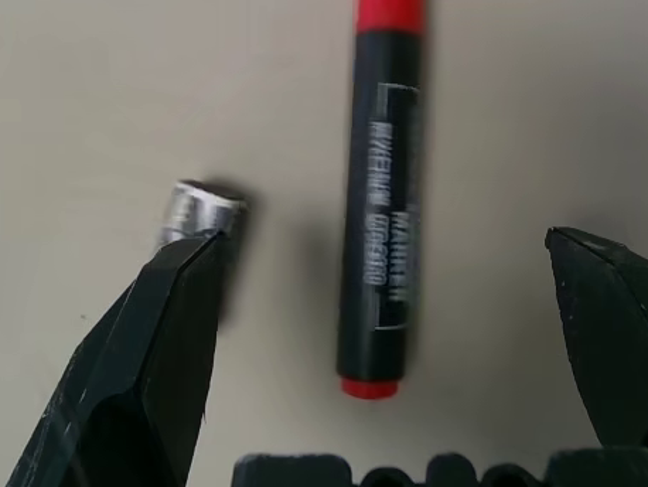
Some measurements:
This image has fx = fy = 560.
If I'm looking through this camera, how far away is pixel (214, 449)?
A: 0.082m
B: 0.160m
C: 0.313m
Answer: B: 0.160m
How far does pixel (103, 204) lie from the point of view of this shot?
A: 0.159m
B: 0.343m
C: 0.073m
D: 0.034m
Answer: A: 0.159m
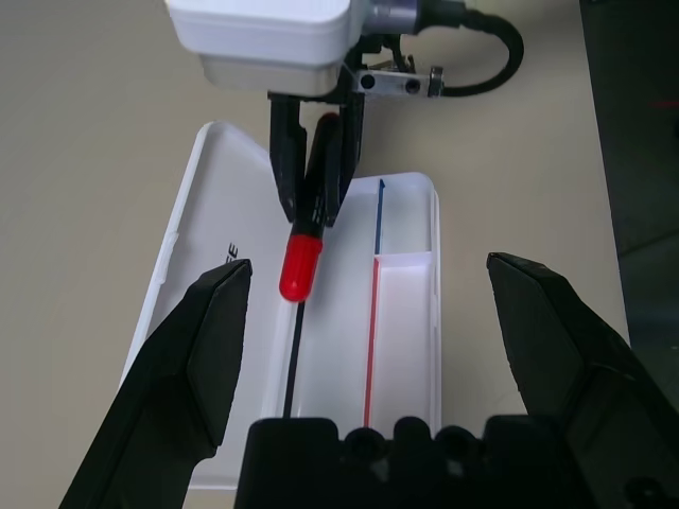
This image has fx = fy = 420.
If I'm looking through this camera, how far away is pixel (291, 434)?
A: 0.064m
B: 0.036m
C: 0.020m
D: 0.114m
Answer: A: 0.064m
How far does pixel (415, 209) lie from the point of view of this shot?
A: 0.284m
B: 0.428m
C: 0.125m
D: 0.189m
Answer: A: 0.284m
